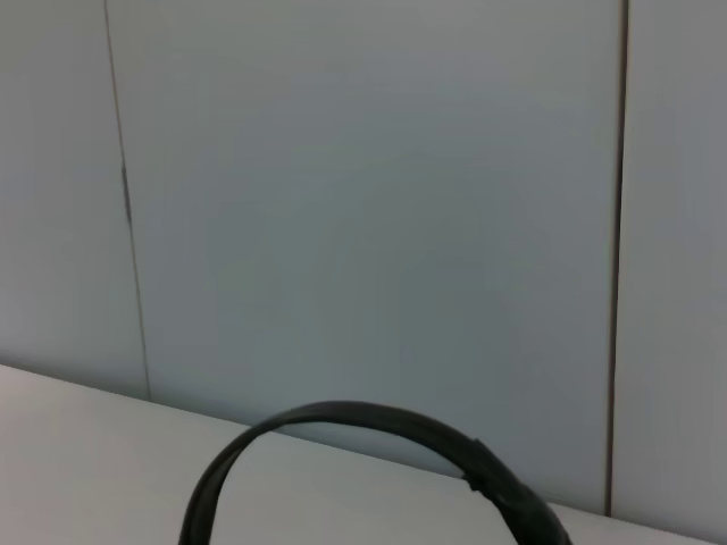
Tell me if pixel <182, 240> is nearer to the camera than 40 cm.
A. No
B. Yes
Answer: A.
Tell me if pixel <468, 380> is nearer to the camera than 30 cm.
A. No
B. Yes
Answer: A.
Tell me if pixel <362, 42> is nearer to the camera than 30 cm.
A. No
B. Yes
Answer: A.
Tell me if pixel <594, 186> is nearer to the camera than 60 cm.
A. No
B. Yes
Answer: B.
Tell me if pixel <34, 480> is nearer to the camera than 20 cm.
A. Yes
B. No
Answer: B.
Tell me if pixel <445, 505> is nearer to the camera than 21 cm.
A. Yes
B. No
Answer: B.
